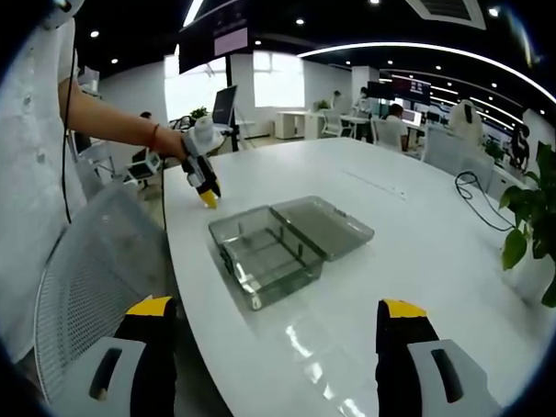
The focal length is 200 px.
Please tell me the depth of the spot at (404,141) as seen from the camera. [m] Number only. 1.75
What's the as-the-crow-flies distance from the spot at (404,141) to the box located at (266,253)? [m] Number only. 2.20
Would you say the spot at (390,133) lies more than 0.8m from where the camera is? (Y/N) Y
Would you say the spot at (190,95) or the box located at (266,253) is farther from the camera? spot at (190,95)
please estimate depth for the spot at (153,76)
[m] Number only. 3.11
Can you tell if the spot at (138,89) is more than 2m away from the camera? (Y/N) Y
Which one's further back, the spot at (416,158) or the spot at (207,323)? spot at (416,158)
